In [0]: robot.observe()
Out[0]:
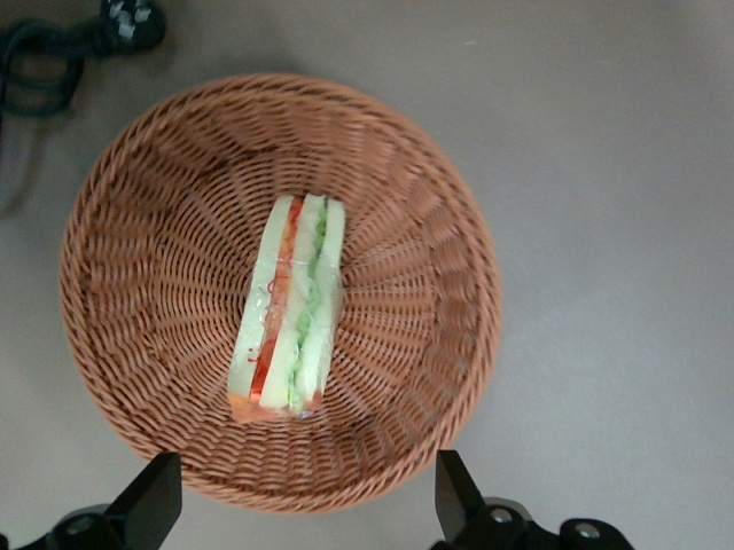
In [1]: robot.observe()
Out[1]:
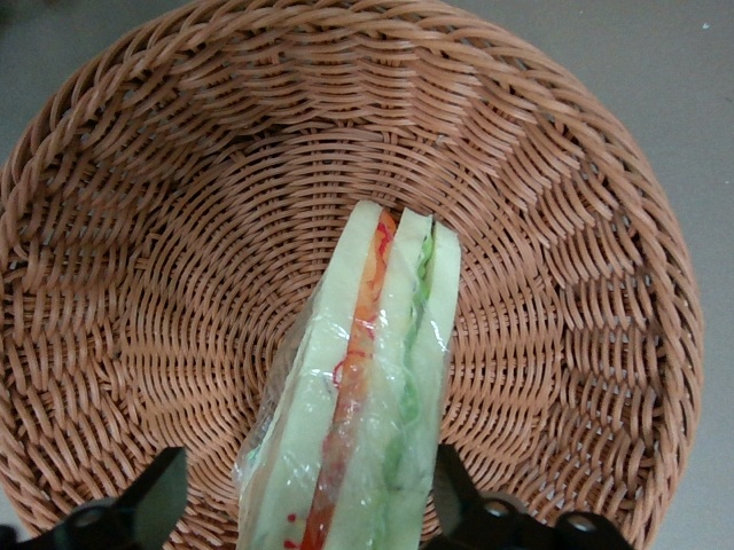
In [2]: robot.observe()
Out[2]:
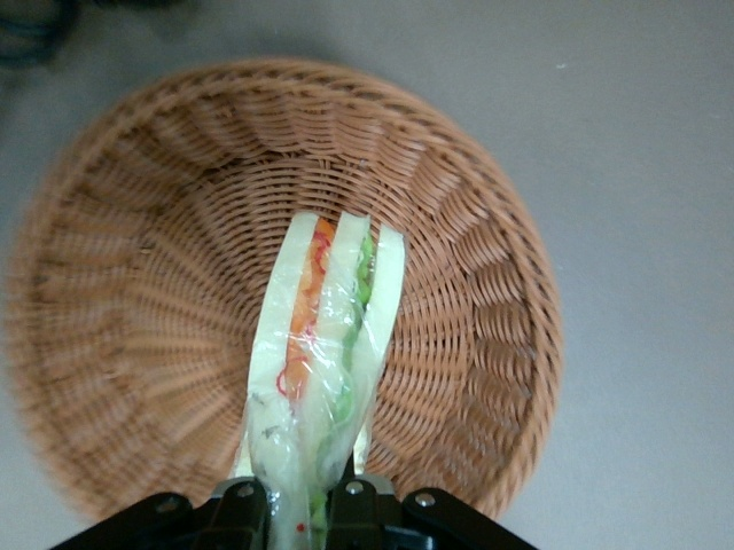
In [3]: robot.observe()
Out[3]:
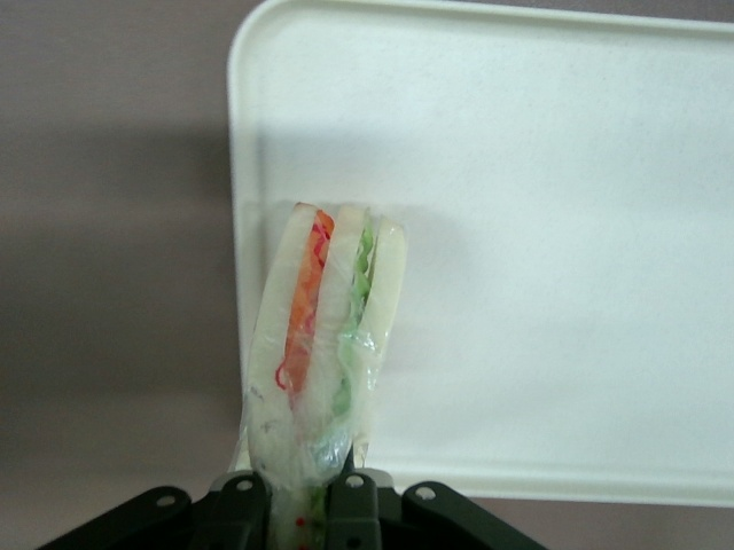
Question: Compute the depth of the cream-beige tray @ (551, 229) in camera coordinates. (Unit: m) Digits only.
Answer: 0.229

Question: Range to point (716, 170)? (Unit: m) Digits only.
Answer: 0.222

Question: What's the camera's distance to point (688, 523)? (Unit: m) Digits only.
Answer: 0.299

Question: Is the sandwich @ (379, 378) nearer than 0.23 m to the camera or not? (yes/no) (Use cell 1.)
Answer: yes

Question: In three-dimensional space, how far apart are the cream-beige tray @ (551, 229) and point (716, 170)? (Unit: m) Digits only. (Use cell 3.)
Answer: 0.086

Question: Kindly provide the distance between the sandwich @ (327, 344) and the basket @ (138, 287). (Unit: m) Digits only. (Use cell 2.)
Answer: 0.154

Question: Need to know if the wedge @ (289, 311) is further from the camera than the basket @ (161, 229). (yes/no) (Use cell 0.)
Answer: no

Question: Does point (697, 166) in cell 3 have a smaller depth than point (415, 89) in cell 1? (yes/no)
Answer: no

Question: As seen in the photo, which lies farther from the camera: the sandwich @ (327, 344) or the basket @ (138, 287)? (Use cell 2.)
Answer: basket

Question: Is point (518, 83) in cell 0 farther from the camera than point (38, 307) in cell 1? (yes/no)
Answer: yes

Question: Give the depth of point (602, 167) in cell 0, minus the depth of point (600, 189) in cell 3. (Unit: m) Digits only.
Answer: 0.096

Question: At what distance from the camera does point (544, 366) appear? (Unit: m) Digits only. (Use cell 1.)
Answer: 0.208

